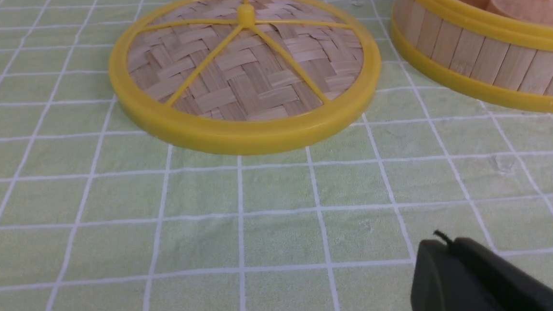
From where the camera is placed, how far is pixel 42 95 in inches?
13.48

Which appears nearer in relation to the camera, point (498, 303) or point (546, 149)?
point (498, 303)

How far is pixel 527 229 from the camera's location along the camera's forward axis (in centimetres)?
25.8

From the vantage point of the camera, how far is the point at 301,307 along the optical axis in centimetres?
22.0

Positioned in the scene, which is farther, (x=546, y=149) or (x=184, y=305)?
(x=546, y=149)

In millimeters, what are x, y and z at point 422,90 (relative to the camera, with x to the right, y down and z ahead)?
(118, -53, 353)

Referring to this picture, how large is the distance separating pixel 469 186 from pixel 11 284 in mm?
272

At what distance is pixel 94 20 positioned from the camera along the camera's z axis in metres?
0.426

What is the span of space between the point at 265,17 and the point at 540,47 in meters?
0.205

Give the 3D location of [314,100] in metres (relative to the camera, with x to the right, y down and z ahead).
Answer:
(0.027, -0.039, 0.311)

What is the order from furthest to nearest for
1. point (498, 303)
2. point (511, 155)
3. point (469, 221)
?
point (511, 155) > point (469, 221) > point (498, 303)

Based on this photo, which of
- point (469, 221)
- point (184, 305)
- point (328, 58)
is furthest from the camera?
point (328, 58)

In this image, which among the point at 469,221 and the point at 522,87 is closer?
the point at 469,221

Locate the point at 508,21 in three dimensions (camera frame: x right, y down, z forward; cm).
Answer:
(16.0, -9.2, 30.3)

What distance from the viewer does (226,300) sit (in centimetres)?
22.2

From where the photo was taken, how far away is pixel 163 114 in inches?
11.75

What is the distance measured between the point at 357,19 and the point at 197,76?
7.77 inches

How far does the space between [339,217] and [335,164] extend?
0.045 meters

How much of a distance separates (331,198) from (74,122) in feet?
0.640

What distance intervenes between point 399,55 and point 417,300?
316 millimetres

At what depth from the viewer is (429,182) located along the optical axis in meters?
0.283

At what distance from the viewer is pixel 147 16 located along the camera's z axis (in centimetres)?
39.6

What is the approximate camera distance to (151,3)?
17.86 inches
